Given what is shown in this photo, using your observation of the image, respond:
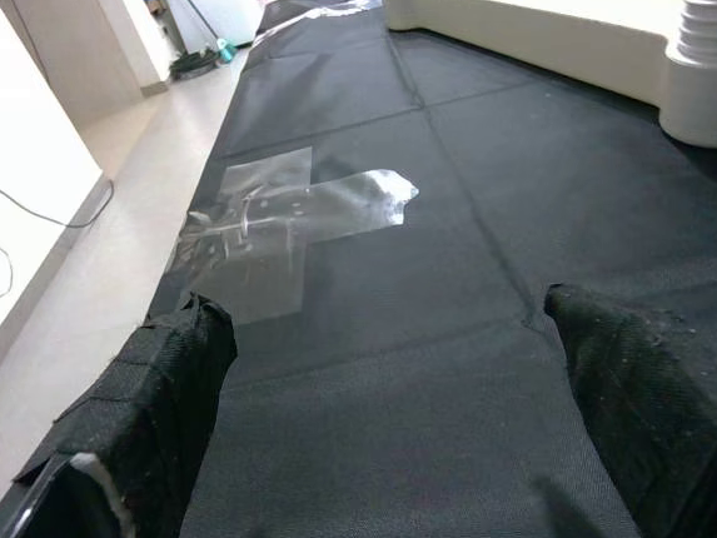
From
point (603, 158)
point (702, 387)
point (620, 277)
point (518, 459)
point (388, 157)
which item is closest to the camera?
point (702, 387)

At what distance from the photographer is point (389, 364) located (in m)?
0.155

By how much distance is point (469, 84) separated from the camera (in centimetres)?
30.4

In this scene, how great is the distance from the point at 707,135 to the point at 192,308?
210mm

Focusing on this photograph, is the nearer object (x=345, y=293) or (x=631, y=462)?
(x=631, y=462)

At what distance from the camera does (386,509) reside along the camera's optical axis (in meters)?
0.122

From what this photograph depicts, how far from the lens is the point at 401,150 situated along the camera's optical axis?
0.856 ft

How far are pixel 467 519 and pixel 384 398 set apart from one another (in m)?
0.041

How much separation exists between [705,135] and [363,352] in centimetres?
16.3

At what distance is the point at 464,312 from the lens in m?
0.164

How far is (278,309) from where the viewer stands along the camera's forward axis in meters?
0.188

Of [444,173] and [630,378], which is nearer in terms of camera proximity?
[630,378]

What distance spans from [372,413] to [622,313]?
8.1cm

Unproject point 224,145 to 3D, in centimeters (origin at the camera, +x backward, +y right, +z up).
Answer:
(-32.7, -8.9, 8.1)

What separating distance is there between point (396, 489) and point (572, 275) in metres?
0.090

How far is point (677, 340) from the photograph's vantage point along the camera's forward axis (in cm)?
7.1

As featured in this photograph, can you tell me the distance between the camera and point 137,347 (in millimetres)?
76

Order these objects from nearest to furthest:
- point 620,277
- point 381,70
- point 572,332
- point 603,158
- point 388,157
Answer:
point 572,332, point 620,277, point 603,158, point 388,157, point 381,70

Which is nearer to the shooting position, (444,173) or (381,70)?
(444,173)

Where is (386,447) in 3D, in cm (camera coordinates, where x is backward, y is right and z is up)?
(-13.5, 0.7, -4.8)

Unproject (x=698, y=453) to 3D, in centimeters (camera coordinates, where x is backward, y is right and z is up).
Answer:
(-6.3, 4.2, -2.3)

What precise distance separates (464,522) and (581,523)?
2.5cm

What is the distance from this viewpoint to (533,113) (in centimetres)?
25.7
